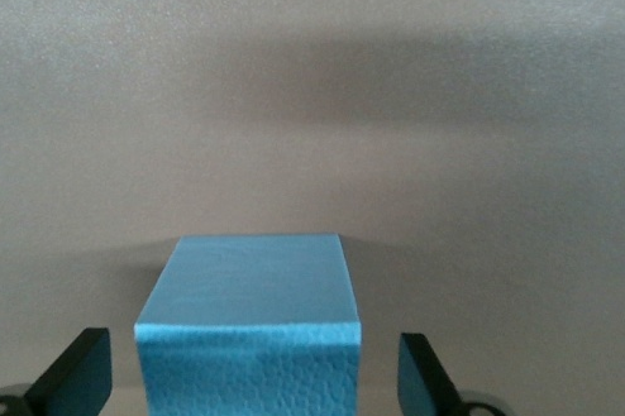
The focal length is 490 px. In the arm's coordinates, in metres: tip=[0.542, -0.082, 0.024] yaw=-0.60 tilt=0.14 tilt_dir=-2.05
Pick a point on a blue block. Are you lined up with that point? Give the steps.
Blue block: pixel (251, 373)
Spot straight below the gripper: (255, 361)
Gap right in the picture ≈ 0.001 m
Gap up in the picture ≈ 0.020 m, ignoring height (the point only appears below the landing spot because of the viewpoint)
Picture right, in the arm's axes = (cos(yaw), sin(yaw)) = (cos(-0.60), sin(-0.60)) = (0.825, -0.565)
Picture up, in the arm's axes = (-sin(yaw), cos(yaw)) = (0.565, 0.825)
Move = gap right × picture right + gap up × picture up = 0.001 × (0.825, -0.565) + 0.020 × (0.565, 0.825) = (0.012, 0.016) m
Goal = tip + move = (0.542, -0.082) + (0.012, 0.016) = (0.554, -0.066) m
Length of the move = √(0.012² + 0.016²) = 0.02000 m
Lined up (within 0.02 m)? 0.02000 ≥ 0.02, so no
